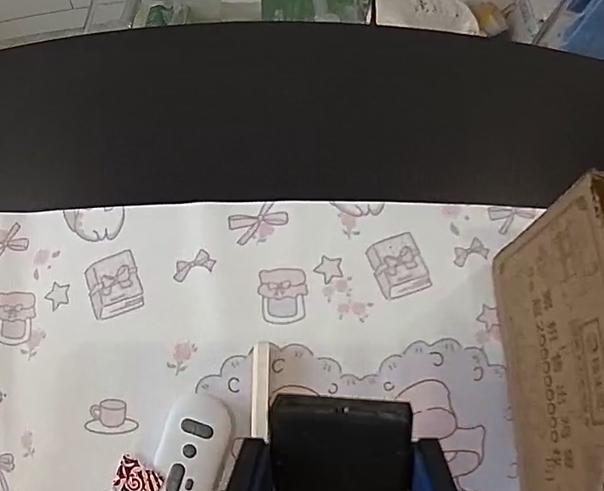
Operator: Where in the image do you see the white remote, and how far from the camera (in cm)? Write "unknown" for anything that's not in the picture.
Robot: (x=192, y=452), 28.4 cm
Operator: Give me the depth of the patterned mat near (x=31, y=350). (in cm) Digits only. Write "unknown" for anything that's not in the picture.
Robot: 31.3
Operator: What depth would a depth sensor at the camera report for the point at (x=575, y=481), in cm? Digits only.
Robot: 22.6
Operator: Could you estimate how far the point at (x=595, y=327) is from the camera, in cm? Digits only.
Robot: 22.2
